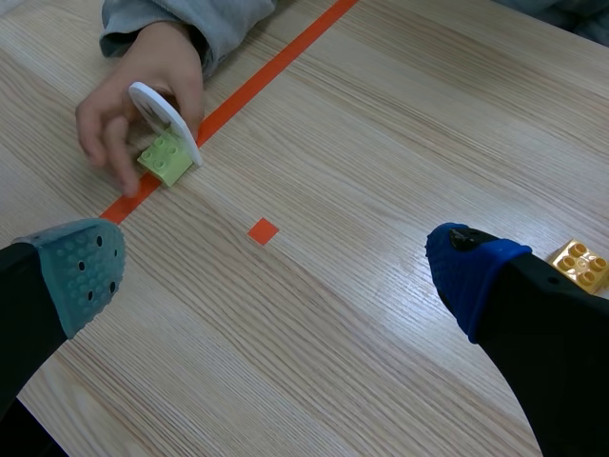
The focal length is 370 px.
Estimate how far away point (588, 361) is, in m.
0.063
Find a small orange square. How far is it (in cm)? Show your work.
Location: (263, 230)
Opposite edges: (255, 240), (270, 222)
Apparent size = √((270 − 255)² + (240 − 222)²) = 23 px
Real size ≈ 2.1 cm
Distance = focal length × real size / apparent size = 370 × 2.1 / 23 = 33.8 cm
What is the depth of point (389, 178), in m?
0.350
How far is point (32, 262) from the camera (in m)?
0.081
